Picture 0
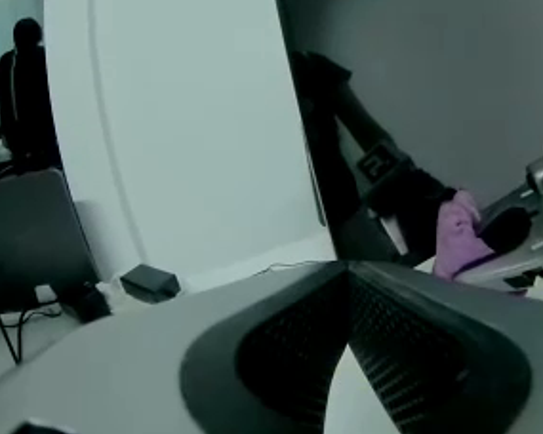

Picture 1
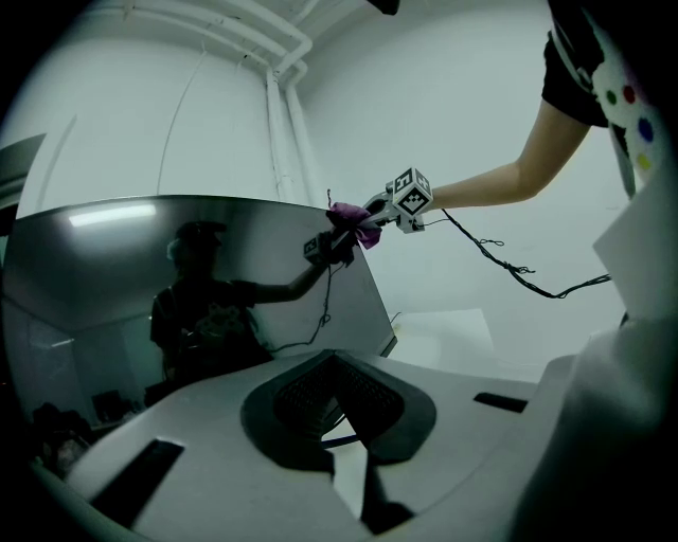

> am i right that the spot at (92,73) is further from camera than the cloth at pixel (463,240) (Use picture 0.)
Yep
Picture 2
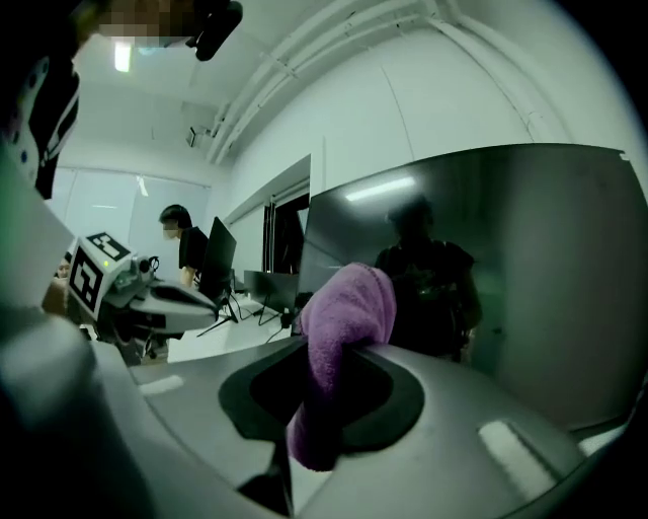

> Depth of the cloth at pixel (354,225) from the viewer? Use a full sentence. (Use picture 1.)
The estimated depth of the cloth at pixel (354,225) from the camera is 417mm.
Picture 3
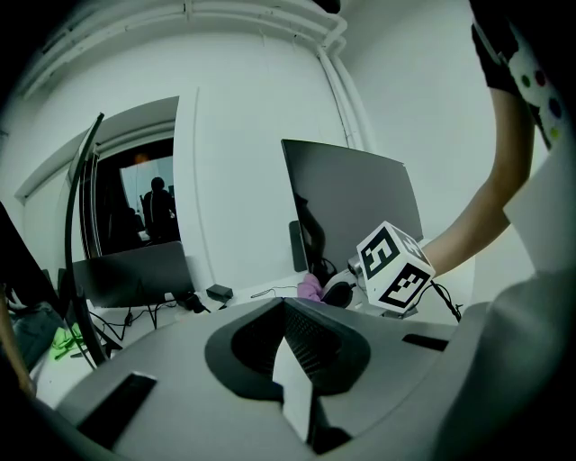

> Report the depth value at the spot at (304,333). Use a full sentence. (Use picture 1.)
The photo places the spot at (304,333) at a depth of 220mm.
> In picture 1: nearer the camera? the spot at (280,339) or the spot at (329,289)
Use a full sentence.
Comparing the spot at (280,339) with the spot at (329,289), the nearer to the camera is the spot at (280,339).
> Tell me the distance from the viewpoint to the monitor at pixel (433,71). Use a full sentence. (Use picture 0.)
The monitor at pixel (433,71) has a depth from the camera of 255mm.
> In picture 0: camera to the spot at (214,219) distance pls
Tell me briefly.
The camera is separated from the spot at (214,219) by 672mm.
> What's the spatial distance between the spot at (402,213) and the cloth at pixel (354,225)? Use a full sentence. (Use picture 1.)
The estimated distance from the cloth at pixel (354,225) to the spot at (402,213) is 130mm.
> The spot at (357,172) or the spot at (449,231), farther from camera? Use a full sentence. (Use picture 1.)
Of the spot at (357,172) and the spot at (449,231), the one farther from the camera is the spot at (357,172).
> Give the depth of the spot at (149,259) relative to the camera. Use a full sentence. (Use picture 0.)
In camera coordinates, the spot at (149,259) has a depth of 665mm.
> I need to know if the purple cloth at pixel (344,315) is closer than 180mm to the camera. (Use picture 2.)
Yep
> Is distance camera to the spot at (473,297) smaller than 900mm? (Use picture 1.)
Yep
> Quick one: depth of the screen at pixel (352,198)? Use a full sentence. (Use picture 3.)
From where the picture was taken, the screen at pixel (352,198) is about 345mm away.
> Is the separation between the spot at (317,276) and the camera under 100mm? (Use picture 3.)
Nope
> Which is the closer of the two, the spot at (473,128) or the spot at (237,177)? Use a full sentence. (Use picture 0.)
When the spot at (473,128) and the spot at (237,177) are compared by distance to the camera, the closer is the spot at (473,128).
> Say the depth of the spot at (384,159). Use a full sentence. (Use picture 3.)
From where the picture was taken, the spot at (384,159) is about 442mm away.
